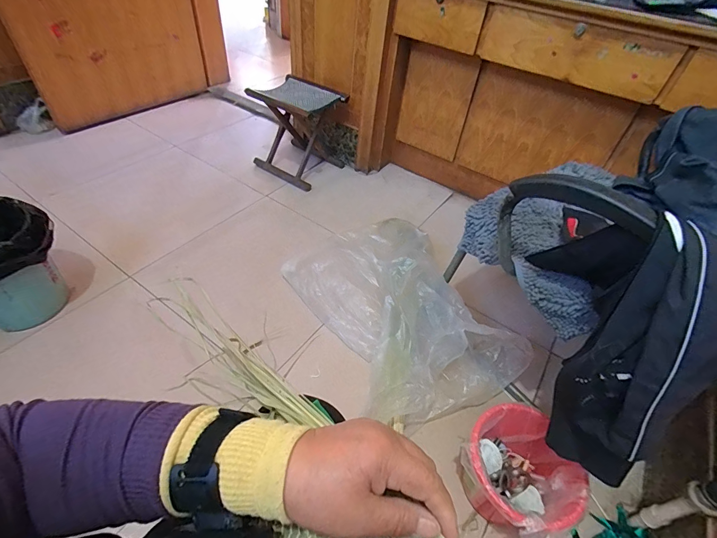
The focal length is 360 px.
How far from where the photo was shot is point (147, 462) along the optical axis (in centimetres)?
24.5

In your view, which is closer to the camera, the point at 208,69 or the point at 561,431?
the point at 561,431

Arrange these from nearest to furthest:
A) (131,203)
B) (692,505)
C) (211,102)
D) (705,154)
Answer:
(692,505)
(705,154)
(131,203)
(211,102)

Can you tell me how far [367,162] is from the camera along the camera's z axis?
5.566ft

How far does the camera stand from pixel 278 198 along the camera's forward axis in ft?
5.12

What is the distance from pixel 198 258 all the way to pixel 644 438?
1.25 metres

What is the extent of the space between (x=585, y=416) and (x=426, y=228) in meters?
0.97

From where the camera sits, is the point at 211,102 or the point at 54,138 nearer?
the point at 54,138

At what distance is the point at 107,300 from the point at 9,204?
34.1cm

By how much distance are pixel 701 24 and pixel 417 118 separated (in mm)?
891

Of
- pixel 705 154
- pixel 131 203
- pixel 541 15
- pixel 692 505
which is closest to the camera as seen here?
pixel 692 505

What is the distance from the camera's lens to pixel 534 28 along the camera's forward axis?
1066 millimetres

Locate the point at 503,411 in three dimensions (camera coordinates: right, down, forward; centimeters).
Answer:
(30.8, 30.4, 76.9)

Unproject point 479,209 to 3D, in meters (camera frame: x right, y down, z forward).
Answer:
(0.283, -0.138, 0.845)

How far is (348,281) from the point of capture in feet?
3.68

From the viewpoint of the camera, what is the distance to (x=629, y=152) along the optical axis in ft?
3.87

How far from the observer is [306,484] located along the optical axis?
8.81 inches

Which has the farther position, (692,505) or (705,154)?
(705,154)

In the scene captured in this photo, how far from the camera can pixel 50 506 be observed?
24.6cm

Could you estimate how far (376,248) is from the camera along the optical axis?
1.31 meters

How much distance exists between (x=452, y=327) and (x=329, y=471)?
70.3cm

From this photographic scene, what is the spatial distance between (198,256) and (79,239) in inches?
18.35

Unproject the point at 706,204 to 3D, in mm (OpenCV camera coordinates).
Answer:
(746, -138, 776)
